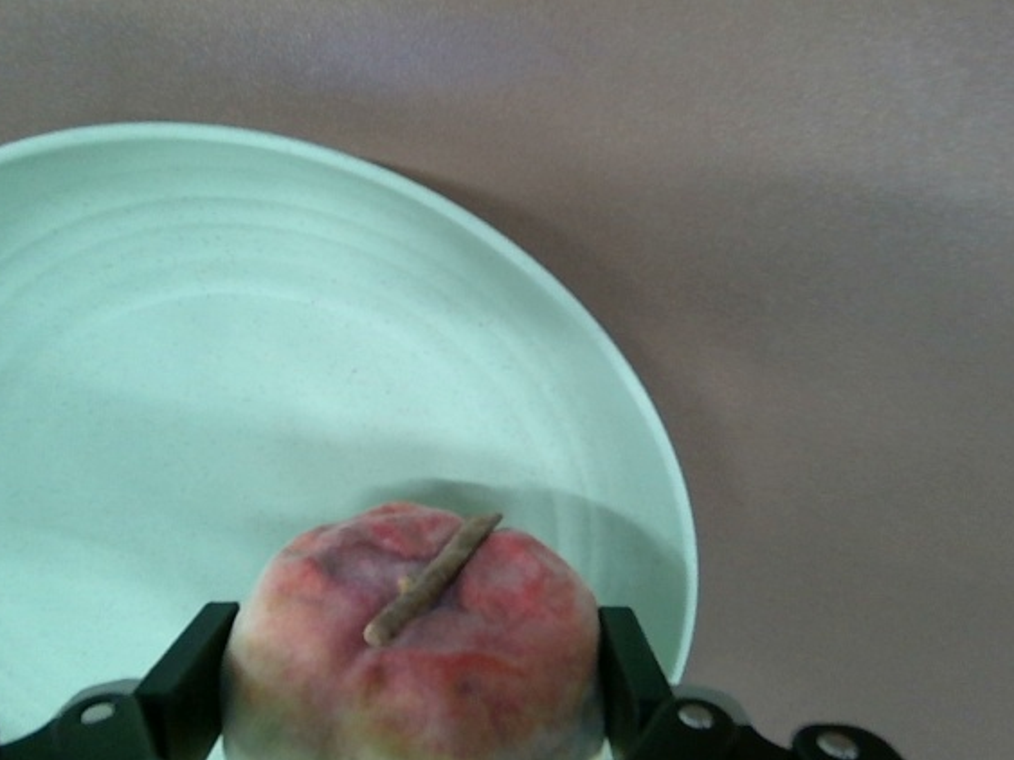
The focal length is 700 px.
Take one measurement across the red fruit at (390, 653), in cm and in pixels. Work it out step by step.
True size ≈ 6.7 cm
Edge pixels: (227, 653), (597, 653)
Size in the image = 597 − 227 = 370 px
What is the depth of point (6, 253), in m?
0.152
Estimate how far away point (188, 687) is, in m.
0.123
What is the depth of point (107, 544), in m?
0.191
